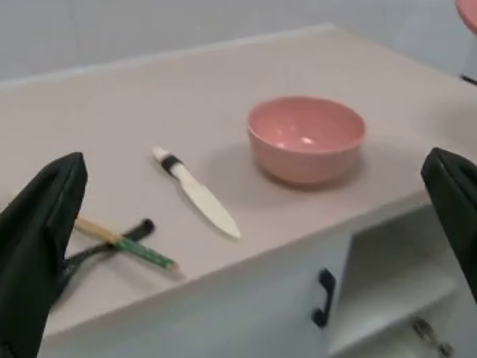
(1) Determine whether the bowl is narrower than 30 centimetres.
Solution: yep
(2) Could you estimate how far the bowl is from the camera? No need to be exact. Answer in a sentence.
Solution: It's about 62 centimetres away.
